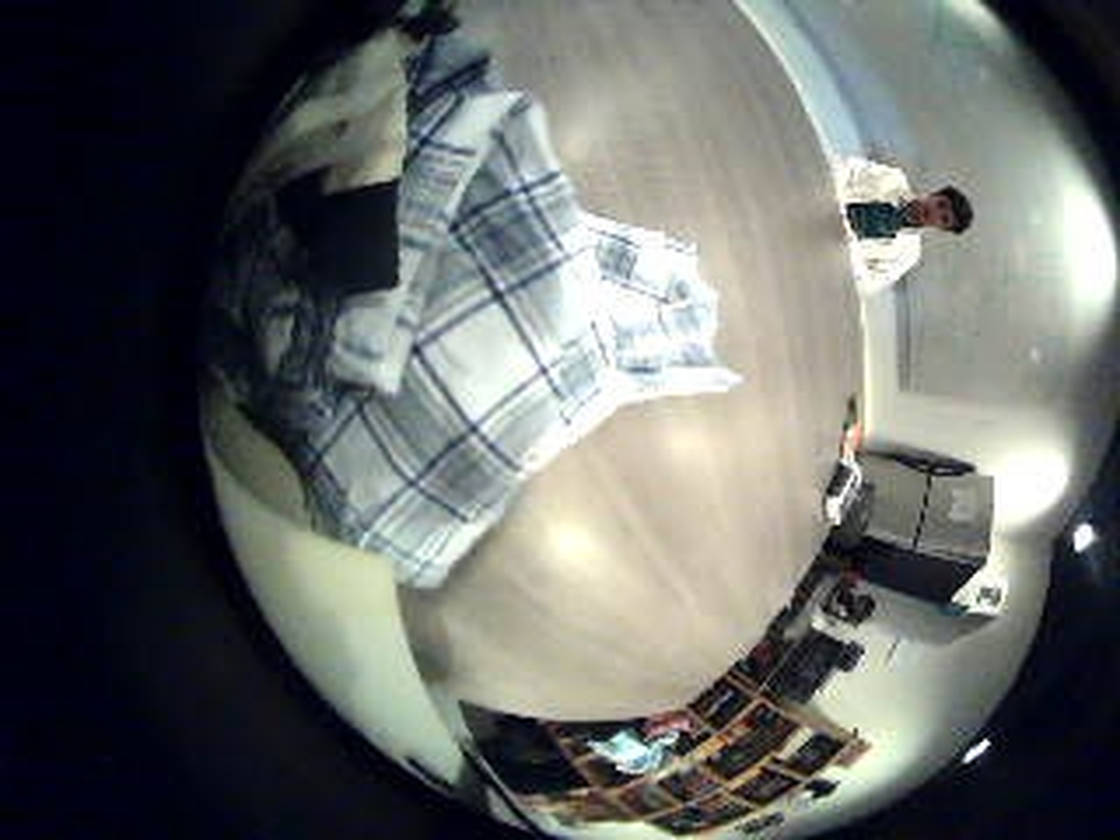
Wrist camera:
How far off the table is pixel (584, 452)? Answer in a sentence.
Its height is 0.0 cm.
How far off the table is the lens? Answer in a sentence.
It's 19.3 cm up.
